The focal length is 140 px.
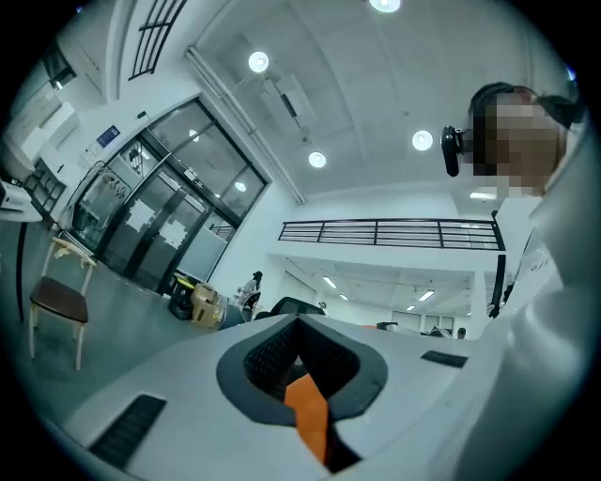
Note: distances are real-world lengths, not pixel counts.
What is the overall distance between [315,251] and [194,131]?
4.279m

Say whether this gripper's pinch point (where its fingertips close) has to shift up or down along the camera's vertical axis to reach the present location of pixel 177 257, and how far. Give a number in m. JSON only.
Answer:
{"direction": "down", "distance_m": 0.343}

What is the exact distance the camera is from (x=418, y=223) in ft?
8.875

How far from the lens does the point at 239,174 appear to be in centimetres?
375.5

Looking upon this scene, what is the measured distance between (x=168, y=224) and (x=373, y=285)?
562.8 centimetres

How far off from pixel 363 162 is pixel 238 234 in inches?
172.89

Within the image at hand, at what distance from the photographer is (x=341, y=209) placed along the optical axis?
13.164ft

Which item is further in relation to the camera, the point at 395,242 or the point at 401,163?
the point at 401,163

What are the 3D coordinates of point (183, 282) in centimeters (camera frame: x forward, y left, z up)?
(244.1, 242.8, -90.1)

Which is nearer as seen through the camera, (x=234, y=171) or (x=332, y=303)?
(x=234, y=171)

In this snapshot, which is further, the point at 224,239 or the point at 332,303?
the point at 332,303

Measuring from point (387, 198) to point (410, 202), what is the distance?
0.639 metres

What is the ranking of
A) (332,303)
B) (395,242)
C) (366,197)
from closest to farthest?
(395,242), (366,197), (332,303)

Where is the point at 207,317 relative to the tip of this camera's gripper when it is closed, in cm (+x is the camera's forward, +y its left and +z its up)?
(208.3, 172.7, -139.9)

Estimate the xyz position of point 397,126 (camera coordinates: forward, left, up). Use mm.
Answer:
(2747, -2653, 3053)

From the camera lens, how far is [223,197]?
3.397 meters

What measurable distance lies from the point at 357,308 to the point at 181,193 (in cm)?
806.0

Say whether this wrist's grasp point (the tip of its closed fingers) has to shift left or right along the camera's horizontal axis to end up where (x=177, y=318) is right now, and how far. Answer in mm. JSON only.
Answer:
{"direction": "left", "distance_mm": 2120}

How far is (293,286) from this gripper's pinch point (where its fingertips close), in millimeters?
5886

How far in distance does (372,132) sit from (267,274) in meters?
5.299

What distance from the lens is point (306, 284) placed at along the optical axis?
6468 millimetres

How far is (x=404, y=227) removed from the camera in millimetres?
2826

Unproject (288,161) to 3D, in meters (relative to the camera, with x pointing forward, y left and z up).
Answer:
(4.621, 0.361, 2.769)

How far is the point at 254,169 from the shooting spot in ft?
13.399

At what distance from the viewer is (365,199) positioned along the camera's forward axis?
380.9 cm

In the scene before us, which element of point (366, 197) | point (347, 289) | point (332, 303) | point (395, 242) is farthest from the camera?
point (332, 303)

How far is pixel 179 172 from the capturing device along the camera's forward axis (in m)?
2.371
